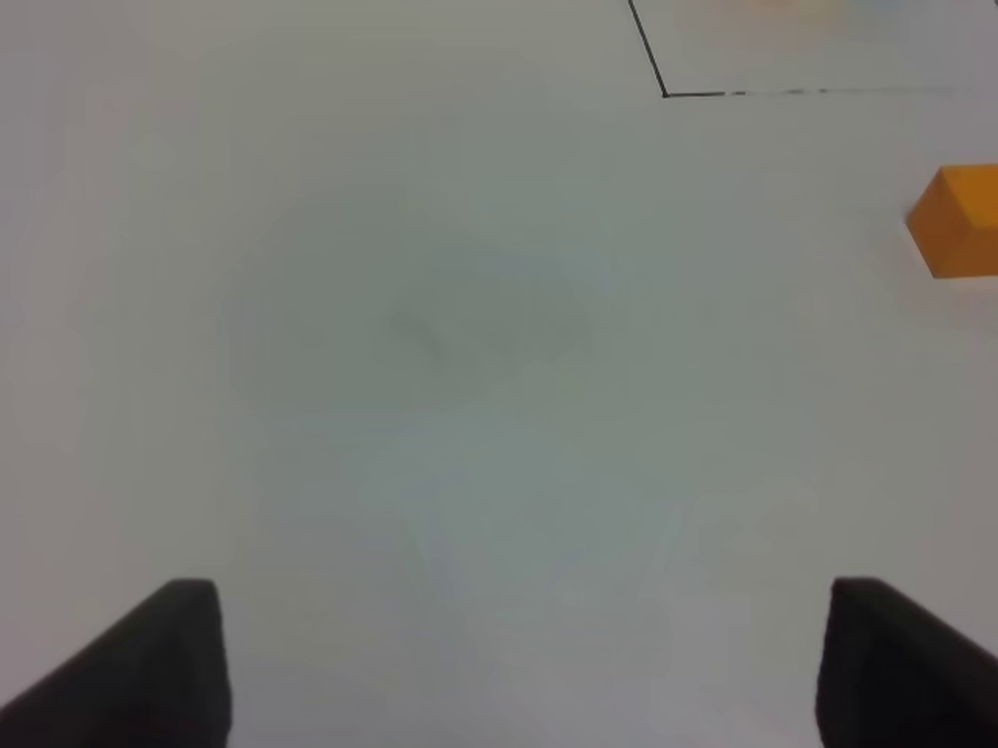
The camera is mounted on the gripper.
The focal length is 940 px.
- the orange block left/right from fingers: Right 20.2 centimetres.
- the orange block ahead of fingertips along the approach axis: 32.4 centimetres.
